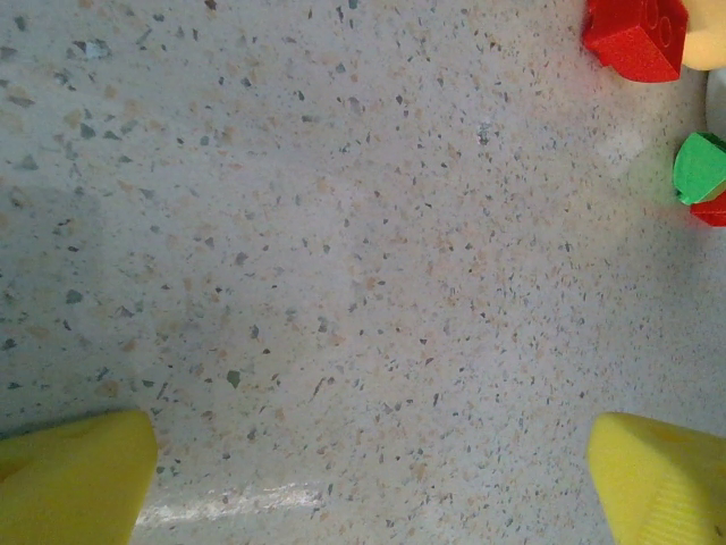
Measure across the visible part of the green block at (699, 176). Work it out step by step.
Actual size ~ 3.9 cm
Endpoints: (699, 133), (699, 201)
Size in pixels = 201 - 133 = 68 px
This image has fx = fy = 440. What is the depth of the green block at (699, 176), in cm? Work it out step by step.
Depth = focal length * actual size / size in pixels = 440 * 3.9 / 68 = 25.2 cm
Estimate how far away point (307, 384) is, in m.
0.119
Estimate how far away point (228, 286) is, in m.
0.104
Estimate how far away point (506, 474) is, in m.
0.178
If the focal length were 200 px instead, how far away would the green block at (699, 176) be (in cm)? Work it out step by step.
Depth = focal length * actual size / size in pixels = 200 * 3.9 / 68 = 11.5 cm
